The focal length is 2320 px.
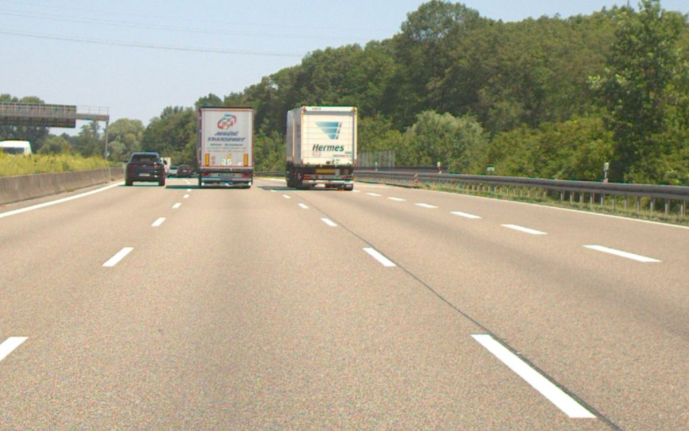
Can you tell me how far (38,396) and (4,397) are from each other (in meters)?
0.21

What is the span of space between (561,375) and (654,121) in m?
61.1

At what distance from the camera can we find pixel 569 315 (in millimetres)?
21611

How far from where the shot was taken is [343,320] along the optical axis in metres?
20.9

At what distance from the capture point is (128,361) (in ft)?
54.7

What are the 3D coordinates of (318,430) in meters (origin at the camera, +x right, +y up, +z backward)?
(-0.14, -1.16, -12.64)

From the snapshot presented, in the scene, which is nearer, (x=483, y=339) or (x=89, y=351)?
(x=89, y=351)

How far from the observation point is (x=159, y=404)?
13.9 metres

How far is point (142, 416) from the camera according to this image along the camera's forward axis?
43.7ft

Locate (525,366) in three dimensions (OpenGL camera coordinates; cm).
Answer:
(127, -105, -1638)

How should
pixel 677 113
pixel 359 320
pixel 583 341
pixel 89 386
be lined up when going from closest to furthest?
pixel 89 386 → pixel 583 341 → pixel 359 320 → pixel 677 113

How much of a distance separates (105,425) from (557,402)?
300 cm

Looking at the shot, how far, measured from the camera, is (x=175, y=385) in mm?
15027

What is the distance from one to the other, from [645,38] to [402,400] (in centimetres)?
6389

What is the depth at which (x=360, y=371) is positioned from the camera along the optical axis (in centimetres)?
1614

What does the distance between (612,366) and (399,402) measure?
2.76 metres

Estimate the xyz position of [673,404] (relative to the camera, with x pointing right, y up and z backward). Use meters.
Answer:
(1.99, -1.13, -14.13)

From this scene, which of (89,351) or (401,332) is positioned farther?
(401,332)

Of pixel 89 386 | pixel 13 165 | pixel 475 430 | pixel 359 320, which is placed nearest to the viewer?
pixel 475 430

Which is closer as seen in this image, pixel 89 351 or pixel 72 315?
pixel 89 351

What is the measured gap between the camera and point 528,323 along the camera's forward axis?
20378 mm

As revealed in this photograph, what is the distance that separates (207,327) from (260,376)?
4316mm

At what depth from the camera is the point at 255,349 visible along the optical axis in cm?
1781
